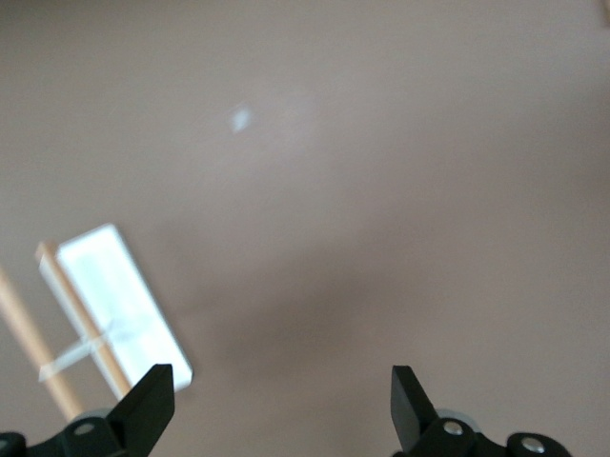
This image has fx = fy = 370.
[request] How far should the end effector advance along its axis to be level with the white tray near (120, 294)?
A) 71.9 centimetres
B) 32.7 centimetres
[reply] B
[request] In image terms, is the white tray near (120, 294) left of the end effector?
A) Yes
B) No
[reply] A
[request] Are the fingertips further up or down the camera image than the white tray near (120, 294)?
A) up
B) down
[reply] B
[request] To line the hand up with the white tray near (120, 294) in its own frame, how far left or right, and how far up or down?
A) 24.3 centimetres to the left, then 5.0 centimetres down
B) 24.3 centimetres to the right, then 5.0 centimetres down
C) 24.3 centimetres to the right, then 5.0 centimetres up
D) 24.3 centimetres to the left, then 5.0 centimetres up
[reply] A
